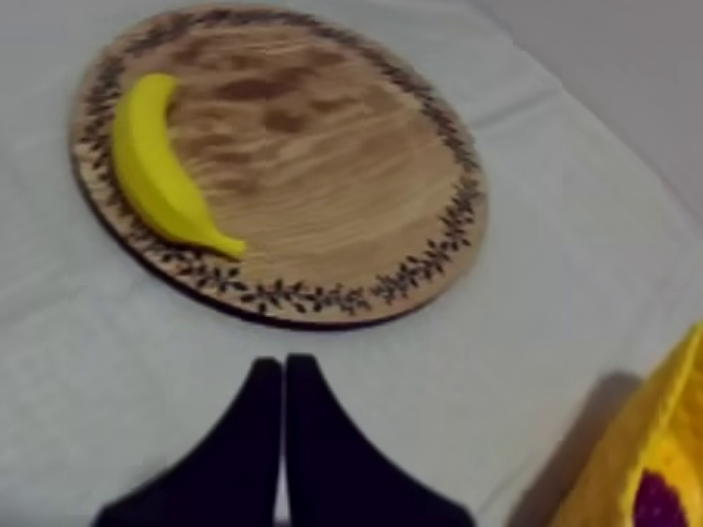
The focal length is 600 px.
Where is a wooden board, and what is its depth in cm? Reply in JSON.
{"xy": [325, 144], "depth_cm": 43.0}
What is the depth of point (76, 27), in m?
0.425
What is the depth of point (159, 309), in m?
0.319
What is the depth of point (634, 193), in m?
0.536
